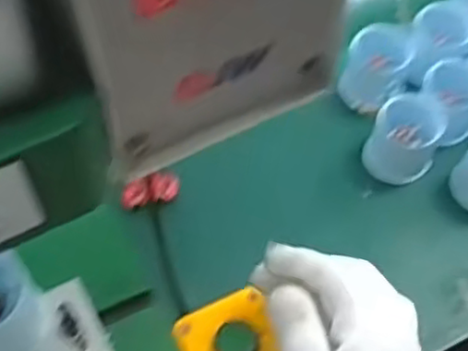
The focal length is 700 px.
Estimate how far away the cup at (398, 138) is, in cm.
58.2
